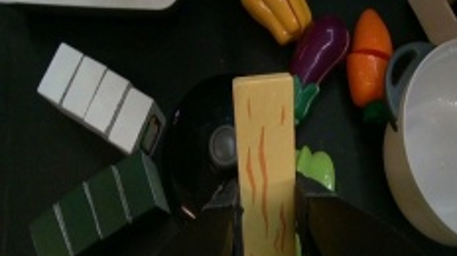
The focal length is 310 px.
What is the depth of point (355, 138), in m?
0.268
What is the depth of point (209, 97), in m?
0.265
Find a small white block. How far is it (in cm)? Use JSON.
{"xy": [54, 85], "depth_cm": 24.3}
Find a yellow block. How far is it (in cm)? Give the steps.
Location: (262, 103)
Opposite edges: (238, 180), (293, 178)
Apparent size = √((293 - 238)² + (180 - 178)²) = 55 px
Real size ≈ 2.2 cm
Depth = focal length × real size / apparent size = 310 × 2.2 / 55 = 12.4 cm
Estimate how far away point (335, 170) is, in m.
0.261
